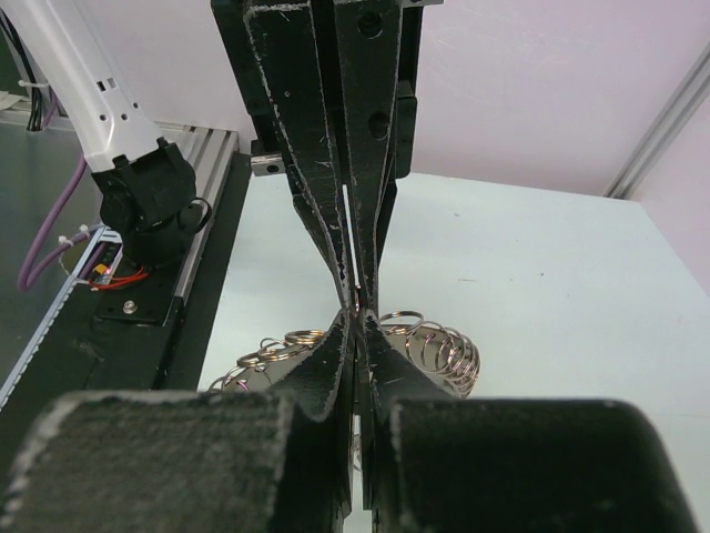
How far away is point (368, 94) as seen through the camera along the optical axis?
0.497ft

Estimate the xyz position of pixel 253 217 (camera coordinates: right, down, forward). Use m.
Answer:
(-0.150, -0.074, 0.611)

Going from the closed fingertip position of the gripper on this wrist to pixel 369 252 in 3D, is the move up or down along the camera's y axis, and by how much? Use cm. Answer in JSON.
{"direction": "up", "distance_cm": 2.3}

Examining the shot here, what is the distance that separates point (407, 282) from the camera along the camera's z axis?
56.7 cm

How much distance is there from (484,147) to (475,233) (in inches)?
8.20

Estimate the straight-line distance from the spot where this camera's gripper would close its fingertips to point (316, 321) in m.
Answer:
0.358

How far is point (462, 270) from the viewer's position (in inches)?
23.65

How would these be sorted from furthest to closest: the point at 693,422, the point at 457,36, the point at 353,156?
the point at 457,36 > the point at 693,422 > the point at 353,156

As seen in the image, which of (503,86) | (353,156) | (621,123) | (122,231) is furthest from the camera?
(621,123)

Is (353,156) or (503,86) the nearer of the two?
(353,156)

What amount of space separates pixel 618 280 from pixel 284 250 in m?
0.488

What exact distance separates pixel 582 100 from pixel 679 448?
0.539 m

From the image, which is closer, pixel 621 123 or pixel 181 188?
pixel 181 188

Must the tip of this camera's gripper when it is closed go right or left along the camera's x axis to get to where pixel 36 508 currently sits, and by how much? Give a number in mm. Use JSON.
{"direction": "left", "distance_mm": 21}

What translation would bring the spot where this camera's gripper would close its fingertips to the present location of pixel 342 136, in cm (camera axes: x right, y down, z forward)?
(-0.5, -6.7, 1.3)

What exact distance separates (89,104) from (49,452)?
0.439m

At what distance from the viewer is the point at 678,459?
0.452 m

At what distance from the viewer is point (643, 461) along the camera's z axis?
0.031 metres

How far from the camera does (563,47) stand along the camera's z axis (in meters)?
0.657

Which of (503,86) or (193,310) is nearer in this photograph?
(193,310)

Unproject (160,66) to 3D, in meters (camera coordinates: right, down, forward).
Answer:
(-0.313, -0.319, 0.675)

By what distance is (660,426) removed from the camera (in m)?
0.476

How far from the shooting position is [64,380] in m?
0.403

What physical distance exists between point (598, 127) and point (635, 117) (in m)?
0.059

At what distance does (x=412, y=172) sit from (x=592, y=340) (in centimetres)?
42.9

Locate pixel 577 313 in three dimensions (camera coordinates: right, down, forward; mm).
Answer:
(291, 59, 577)

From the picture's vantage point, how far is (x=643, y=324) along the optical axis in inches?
22.88
